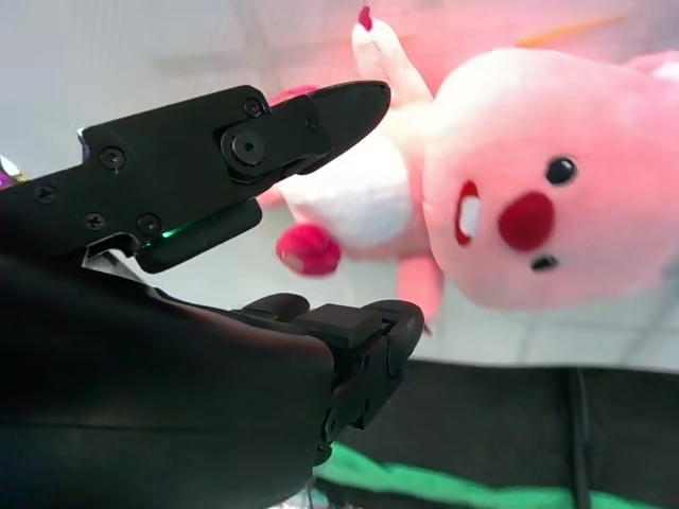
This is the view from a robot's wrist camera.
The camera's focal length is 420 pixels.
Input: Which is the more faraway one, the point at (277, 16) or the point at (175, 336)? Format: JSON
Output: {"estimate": "point at (277, 16)"}
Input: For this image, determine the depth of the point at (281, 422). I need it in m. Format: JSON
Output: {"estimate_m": 0.076}
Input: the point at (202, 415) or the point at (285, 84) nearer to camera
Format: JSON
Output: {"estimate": "point at (202, 415)"}
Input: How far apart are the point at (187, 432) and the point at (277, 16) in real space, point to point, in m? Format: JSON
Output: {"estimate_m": 0.193}
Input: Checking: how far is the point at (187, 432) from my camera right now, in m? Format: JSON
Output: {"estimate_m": 0.062}
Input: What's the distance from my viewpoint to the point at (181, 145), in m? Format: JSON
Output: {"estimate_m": 0.075}
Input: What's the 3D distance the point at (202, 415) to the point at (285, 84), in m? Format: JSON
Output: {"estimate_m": 0.199}
